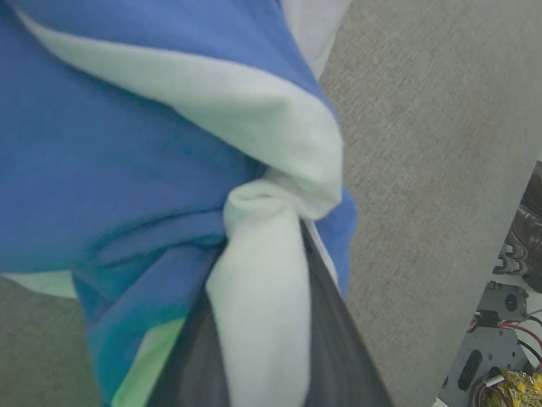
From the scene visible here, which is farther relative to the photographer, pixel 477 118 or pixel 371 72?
pixel 477 118

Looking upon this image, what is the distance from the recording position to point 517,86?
0.595 feet

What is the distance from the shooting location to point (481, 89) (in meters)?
0.170

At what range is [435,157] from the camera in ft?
0.507

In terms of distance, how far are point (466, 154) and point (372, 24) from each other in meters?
0.091

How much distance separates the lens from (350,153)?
5.41 inches

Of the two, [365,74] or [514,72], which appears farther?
[514,72]

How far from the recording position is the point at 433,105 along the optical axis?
15.7 centimetres

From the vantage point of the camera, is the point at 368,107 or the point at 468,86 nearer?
the point at 368,107

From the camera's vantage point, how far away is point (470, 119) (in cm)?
16.5

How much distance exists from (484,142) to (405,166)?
0.066m

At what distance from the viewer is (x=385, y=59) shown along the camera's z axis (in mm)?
147

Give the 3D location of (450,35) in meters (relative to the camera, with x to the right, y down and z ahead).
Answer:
(0.109, -0.102, 0.165)

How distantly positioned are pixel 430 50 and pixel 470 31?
41 millimetres

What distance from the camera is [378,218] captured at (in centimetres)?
13.9

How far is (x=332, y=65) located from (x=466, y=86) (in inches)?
3.62

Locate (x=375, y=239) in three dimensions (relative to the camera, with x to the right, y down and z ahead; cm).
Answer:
(5.1, 1.8, 13.8)

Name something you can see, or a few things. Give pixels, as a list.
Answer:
- garment (66, 141)
